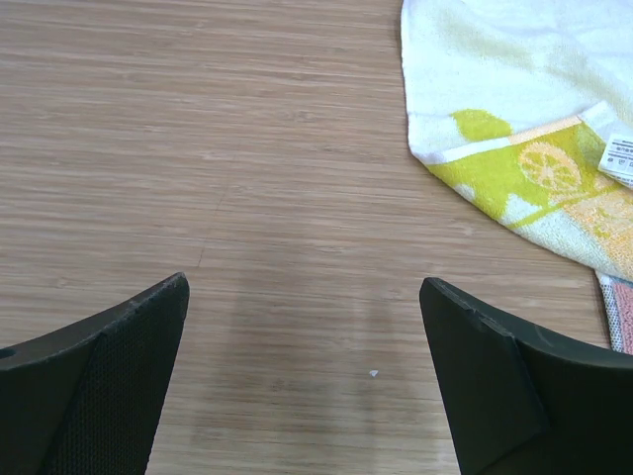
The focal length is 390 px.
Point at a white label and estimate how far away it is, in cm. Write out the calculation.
Pixel: (616, 162)
Opposite edges: (615, 135), (615, 179)
Apparent span = 179 - 135 = 44 px
True span: about 2.6 cm
Distance = focal length * true span / apparent span = 390 * 2.6 / 44 = 23.0 cm
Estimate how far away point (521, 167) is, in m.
0.232
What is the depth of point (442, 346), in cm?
13.0
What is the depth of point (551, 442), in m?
0.074
